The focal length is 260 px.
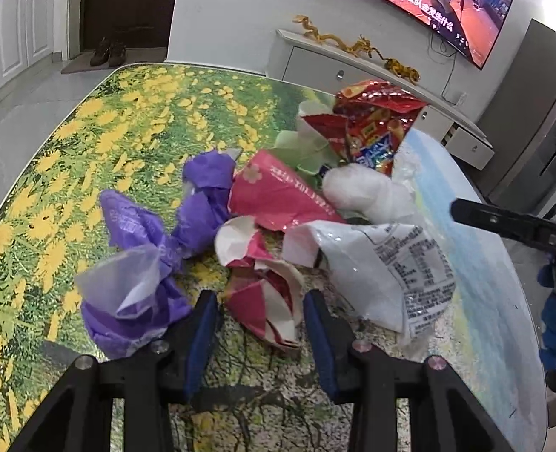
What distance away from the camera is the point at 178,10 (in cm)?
99.0

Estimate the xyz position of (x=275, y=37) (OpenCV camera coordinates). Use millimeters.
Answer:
(5, -1011, 1142)

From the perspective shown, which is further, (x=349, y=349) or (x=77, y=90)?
(x=77, y=90)

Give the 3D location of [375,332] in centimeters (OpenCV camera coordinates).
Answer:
(6.2, 6.6, 14.6)

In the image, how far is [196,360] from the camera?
0.07 m

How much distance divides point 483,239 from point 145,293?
0.37 metres

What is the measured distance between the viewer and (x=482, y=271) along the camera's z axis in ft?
0.74

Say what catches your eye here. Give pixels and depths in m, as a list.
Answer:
- purple plastic bag (150, 265): 0.091 m
- crumpled pink-and-white wrapper (265, 303): 0.115 m
- white printed packet (393, 273): 0.132 m
- red snack bag (376, 120): 0.147 m
- table (52, 197): 0.133 m
- pink wrapper (282, 192): 0.144 m

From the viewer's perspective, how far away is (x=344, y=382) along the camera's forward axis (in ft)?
0.21

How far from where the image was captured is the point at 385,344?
0.466 ft

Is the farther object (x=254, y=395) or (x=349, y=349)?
(x=254, y=395)

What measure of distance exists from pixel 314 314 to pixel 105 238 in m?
0.12

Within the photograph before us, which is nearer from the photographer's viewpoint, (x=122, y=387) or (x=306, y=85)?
(x=122, y=387)

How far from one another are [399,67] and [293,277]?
1.65 m

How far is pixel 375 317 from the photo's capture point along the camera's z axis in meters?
0.13

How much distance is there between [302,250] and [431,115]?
1707mm

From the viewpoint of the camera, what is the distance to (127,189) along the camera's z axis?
0.515ft

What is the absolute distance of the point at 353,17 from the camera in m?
1.09
